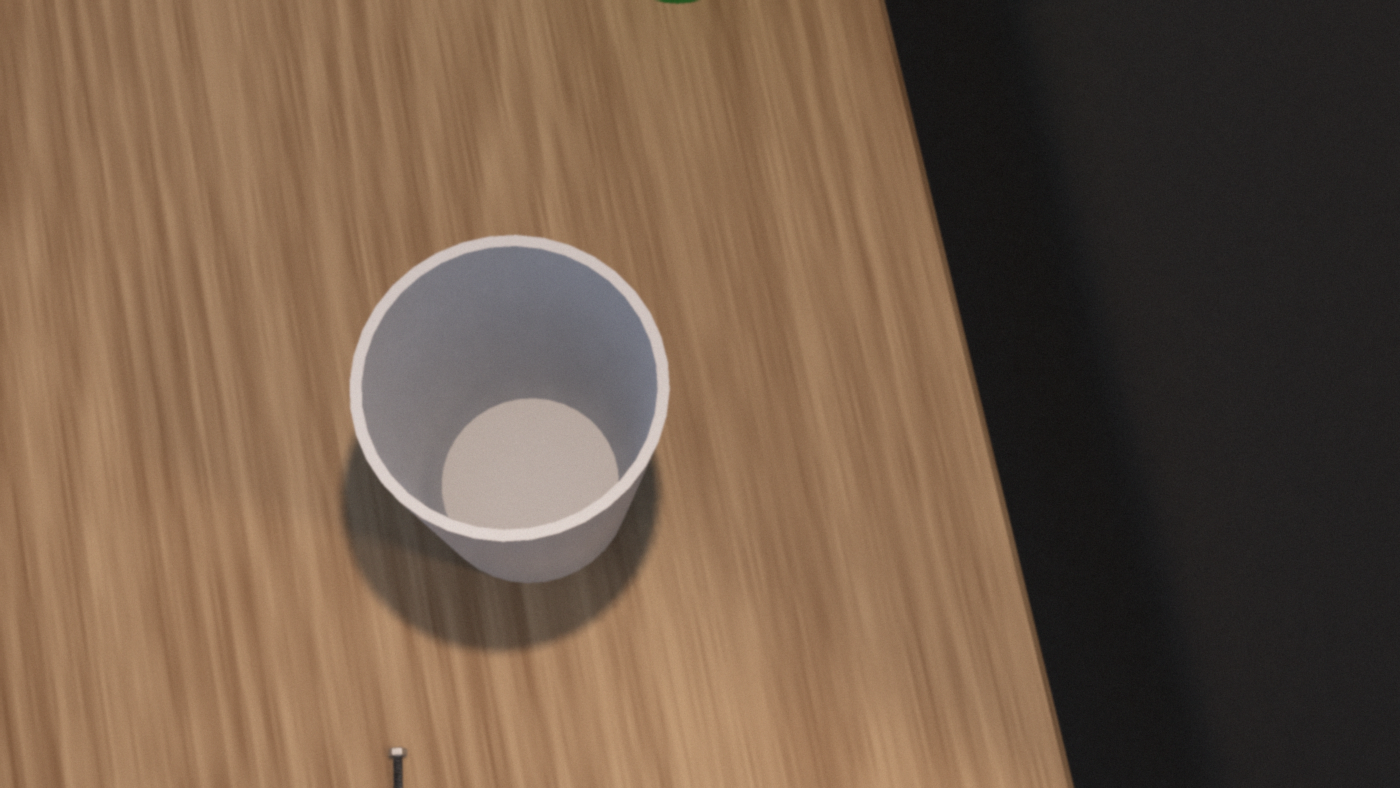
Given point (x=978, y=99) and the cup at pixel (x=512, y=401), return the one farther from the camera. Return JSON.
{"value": "point (x=978, y=99)"}
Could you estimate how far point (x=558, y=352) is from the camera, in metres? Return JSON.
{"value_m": 0.786}
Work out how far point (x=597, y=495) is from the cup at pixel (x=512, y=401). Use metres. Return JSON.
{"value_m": 0.038}
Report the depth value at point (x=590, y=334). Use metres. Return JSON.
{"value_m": 0.764}
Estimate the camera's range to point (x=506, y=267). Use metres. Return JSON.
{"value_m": 0.739}
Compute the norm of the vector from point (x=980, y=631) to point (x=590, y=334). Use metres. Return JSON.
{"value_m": 0.145}
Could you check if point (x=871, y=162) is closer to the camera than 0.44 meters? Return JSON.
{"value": false}
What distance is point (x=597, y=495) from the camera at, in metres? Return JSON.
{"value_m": 0.811}
